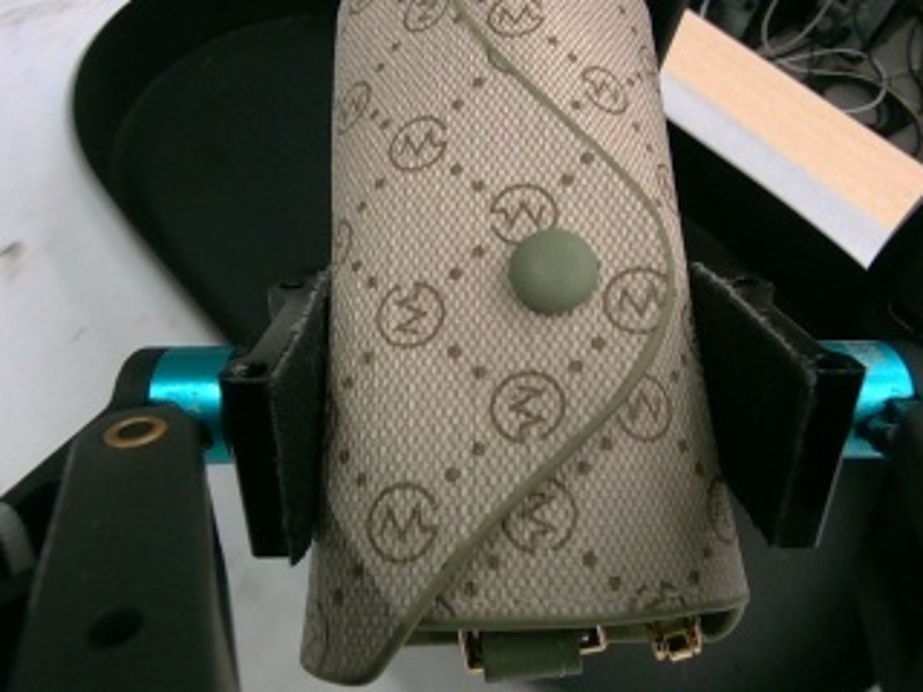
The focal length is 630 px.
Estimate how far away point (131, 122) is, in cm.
22.1
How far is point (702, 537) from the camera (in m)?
0.083
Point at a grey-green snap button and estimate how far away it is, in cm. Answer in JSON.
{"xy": [552, 275], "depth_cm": 8.5}
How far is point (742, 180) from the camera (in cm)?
19.0
